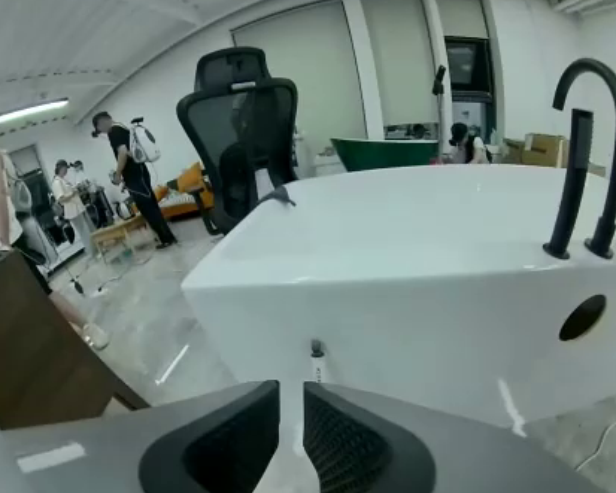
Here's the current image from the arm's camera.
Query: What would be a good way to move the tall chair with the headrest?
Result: Push it gently by its backrest, keeping it clear of the people and furniture nearby.
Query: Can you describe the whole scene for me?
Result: This is a bright indoor room with pale walls and a shiny light floor, with a large white tub in front and a black office chair behind it. Several people are standing or working in the background, and one dressed in black carries a white pack on their back. There is also a green tub, an orange seat and some brown boxes farther back.
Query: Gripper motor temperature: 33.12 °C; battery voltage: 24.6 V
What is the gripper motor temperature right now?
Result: The gripper motor temperature is 33.12 °C.
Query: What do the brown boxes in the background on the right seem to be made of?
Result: They seem to be made of cardboard.
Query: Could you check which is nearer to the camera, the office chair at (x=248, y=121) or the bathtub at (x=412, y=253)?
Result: bathtub
